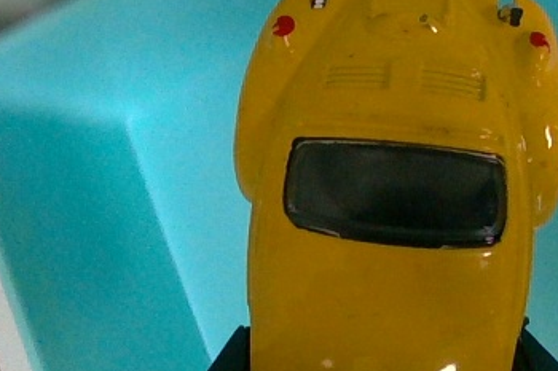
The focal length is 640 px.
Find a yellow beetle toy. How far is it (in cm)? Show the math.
Position in the image: (399, 239)
Edges: (251, 239), (533, 239)
Size in the image = 533 - 251 = 282 px
Real size: about 3.4 cm
Distance = focal length * real size / size in the image = 640 * 3.4 / 282 = 7.7 cm
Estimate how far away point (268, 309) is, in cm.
7.9
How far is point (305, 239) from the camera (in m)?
0.08
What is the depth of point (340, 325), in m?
0.08
